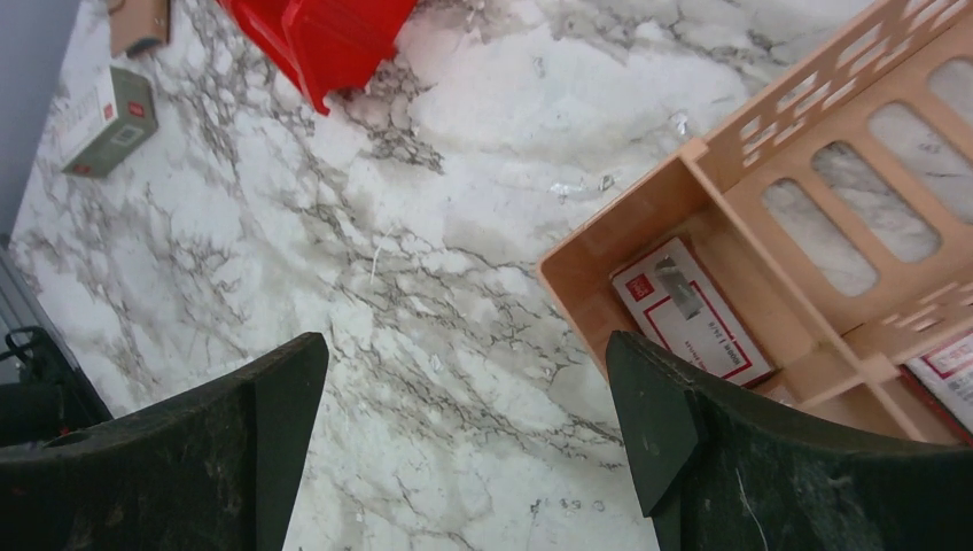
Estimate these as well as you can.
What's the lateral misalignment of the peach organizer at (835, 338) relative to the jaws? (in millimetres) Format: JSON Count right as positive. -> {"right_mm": 103}
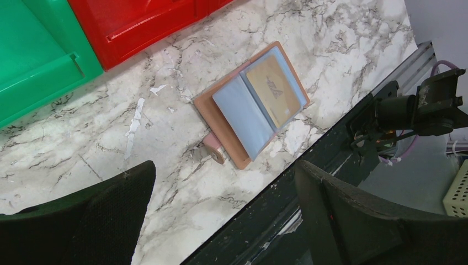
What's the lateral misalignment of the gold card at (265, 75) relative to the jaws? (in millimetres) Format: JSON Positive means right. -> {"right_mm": 48}
